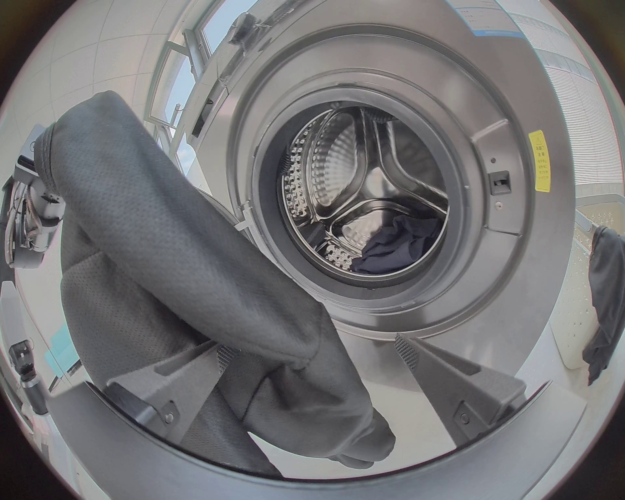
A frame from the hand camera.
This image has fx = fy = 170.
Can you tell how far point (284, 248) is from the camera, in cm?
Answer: 33.1 cm
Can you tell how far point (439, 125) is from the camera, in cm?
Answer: 10.7 cm
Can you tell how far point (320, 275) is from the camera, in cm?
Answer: 34.2 cm
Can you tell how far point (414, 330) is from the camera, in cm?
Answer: 23.0 cm
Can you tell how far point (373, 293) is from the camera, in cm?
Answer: 27.6 cm
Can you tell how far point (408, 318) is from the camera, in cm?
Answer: 22.6 cm
